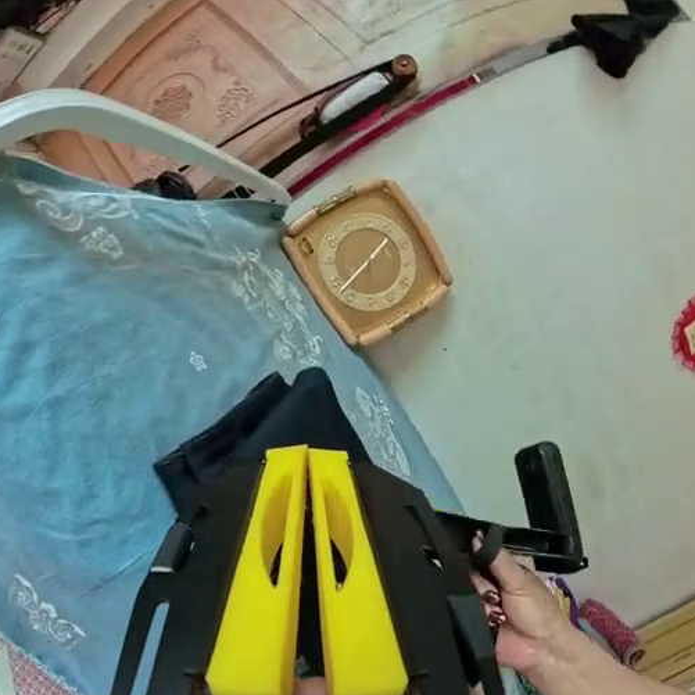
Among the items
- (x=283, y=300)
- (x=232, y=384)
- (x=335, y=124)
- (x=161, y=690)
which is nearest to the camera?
(x=161, y=690)

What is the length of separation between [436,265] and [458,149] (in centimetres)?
35.7

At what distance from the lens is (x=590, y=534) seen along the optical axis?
4.171 feet

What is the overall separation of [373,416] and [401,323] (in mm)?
289

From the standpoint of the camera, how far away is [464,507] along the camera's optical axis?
1268 millimetres

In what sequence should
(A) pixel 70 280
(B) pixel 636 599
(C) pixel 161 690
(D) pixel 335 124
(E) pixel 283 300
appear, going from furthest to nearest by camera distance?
(B) pixel 636 599
(D) pixel 335 124
(E) pixel 283 300
(A) pixel 70 280
(C) pixel 161 690

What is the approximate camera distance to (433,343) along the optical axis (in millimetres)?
1172

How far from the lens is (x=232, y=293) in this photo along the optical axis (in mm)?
564

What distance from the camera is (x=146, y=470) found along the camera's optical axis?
0.236 meters

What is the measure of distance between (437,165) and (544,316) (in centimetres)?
53.1

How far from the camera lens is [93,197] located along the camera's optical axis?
14.40 inches

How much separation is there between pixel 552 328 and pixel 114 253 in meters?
1.164

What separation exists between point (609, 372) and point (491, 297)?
19.00 inches

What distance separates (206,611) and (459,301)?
1157 mm

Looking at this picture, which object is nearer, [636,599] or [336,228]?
[336,228]

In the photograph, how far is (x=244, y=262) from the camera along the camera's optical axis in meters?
0.685

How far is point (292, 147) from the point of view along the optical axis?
97.5 centimetres

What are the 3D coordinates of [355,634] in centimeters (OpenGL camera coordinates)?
(0.3, -5.2, -5.9)

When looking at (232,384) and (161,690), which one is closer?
(161,690)

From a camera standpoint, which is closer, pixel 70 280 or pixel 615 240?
pixel 70 280

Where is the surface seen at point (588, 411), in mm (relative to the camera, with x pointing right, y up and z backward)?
(815, -163, -1182)

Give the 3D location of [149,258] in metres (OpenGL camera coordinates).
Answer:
(-0.210, 0.108, -0.399)

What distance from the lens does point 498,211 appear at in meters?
1.088
